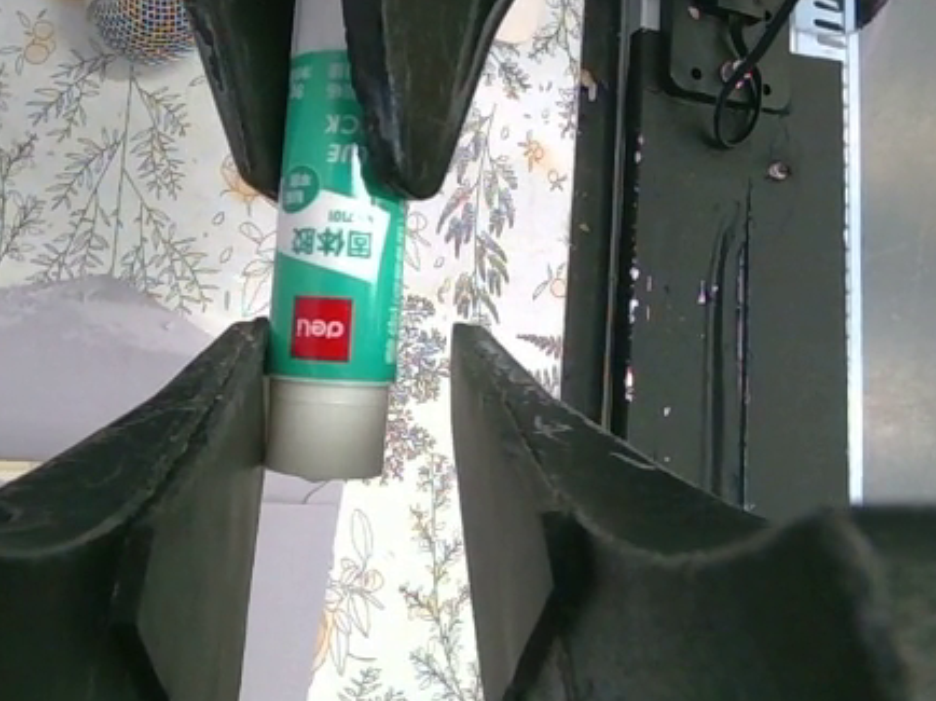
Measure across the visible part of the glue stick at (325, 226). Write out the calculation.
True size ≈ 1.8 cm
Opposite edges: (279, 223), (403, 231)
Apparent size = √((403 - 279)² + (231 - 223)²) = 124 px
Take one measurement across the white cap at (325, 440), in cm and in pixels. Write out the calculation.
True size ≈ 1.4 cm
Opposite edges: (323, 478), (330, 382)
Apparent size = √((330 - 323)² + (478 - 382)²) = 96 px
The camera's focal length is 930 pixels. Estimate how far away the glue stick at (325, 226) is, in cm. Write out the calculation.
Depth = focal length · true size / apparent size = 930 · 1.8 / 124 = 13.5 cm
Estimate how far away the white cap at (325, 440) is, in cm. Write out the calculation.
Depth = focal length · true size / apparent size = 930 · 1.4 / 96 = 13.6 cm
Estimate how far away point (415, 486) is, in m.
0.390
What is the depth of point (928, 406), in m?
0.463
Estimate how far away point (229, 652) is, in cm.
10.6
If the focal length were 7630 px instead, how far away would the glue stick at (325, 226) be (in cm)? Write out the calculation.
Depth = focal length · true size / apparent size = 7630 · 1.8 / 124 = 110.8 cm
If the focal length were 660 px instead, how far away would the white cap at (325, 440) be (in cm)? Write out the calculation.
Depth = focal length · true size / apparent size = 660 · 1.4 / 96 = 9.6 cm
